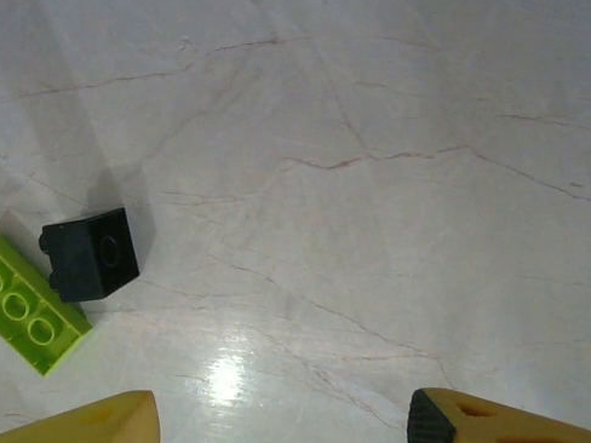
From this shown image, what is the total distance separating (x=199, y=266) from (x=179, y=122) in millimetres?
61

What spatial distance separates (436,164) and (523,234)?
1.69 inches

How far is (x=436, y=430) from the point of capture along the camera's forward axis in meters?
0.078

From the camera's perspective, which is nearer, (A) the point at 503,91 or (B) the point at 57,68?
(A) the point at 503,91

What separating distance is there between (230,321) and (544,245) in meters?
0.130

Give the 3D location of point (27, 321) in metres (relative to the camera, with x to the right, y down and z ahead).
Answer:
(-0.123, 0.046, 0.211)

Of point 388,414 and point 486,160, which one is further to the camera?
point 388,414

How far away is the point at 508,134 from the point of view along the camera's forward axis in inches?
7.04

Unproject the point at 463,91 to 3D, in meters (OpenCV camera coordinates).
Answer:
(0.061, -0.048, 0.178)

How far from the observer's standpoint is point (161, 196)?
0.658 feet

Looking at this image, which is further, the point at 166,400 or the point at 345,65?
the point at 166,400

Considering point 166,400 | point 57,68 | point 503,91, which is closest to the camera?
point 503,91

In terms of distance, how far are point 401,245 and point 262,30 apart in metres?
0.099

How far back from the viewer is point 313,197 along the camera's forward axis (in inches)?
7.57

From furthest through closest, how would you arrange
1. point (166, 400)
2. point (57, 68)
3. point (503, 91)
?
1. point (166, 400)
2. point (57, 68)
3. point (503, 91)

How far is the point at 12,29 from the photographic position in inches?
7.72

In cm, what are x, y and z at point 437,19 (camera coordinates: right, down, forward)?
(5.1, -7.3, 17.5)

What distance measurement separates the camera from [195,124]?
193 millimetres

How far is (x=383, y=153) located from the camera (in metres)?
0.186

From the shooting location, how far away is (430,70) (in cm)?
17.8

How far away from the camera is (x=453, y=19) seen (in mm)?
174

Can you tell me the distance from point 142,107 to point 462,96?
4.94 inches
